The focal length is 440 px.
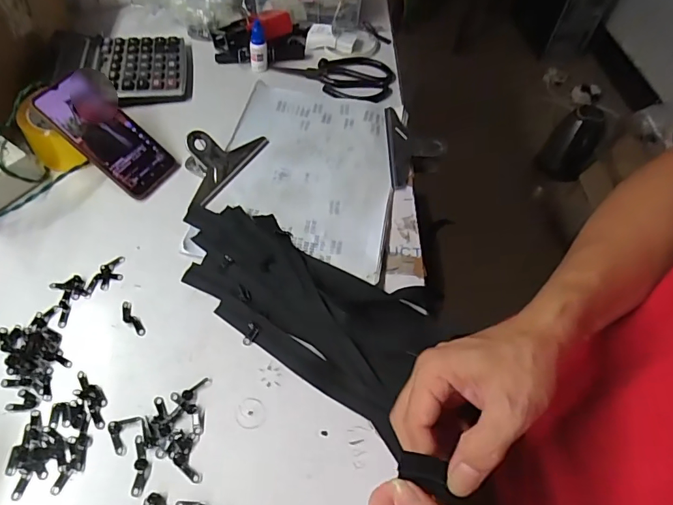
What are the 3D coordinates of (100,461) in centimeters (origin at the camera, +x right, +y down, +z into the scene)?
(-19.5, 17.2, 33.9)

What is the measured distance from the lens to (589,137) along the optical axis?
155.1 centimetres

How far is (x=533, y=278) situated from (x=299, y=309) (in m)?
1.323

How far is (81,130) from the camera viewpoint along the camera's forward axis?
0.476 metres

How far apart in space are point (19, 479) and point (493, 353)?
1.233ft

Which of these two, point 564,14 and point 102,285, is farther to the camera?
point 564,14

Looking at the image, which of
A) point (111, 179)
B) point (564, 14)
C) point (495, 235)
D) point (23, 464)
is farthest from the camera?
point (564, 14)

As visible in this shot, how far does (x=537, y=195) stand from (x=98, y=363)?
1619mm

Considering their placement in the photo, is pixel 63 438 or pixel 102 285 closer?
pixel 63 438

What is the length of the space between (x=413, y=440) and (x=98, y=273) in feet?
1.128

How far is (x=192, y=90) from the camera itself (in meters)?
0.620

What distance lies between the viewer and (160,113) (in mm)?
606

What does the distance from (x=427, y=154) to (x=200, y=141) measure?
0.283 meters

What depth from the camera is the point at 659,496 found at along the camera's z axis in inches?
12.26

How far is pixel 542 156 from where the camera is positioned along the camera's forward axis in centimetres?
165.8

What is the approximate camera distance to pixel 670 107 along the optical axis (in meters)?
1.240

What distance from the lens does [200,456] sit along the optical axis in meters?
0.349

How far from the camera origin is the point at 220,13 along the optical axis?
2.404 ft

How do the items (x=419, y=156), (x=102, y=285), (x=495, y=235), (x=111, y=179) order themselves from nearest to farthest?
(x=102, y=285) → (x=111, y=179) → (x=419, y=156) → (x=495, y=235)

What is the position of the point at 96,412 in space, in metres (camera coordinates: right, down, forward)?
(-0.210, 0.140, 0.360)

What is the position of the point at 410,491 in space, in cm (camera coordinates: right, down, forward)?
(4.4, 14.7, 27.9)

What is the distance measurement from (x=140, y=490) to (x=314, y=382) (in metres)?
0.164
